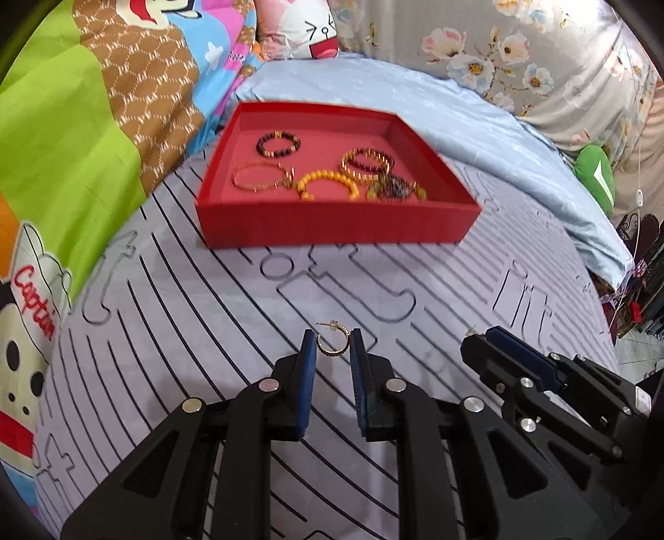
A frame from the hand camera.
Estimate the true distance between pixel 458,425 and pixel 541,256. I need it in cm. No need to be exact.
33 centimetres
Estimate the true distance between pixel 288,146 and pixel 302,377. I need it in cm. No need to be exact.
30 centimetres
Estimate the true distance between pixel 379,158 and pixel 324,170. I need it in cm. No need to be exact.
9 centimetres
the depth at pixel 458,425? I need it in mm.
61 millimetres
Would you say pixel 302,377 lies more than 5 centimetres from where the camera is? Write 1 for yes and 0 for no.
1
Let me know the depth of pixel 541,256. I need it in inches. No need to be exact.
11 inches
